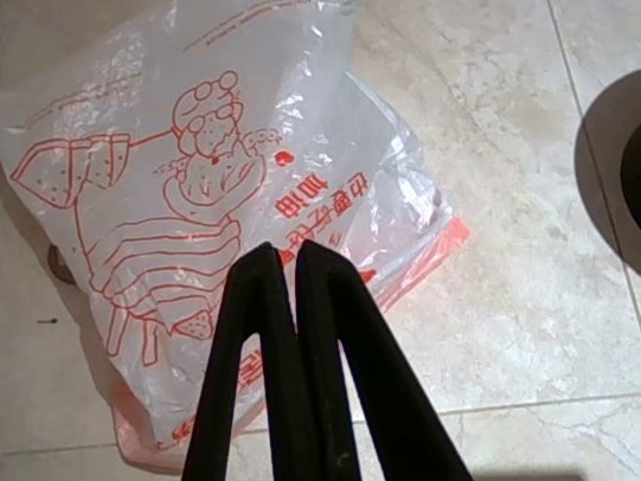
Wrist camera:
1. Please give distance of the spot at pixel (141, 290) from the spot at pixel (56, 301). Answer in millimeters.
142
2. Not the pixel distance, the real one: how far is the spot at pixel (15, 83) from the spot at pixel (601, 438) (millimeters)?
664
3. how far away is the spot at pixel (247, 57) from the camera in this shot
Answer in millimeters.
691
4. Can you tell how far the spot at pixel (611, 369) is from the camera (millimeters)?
750
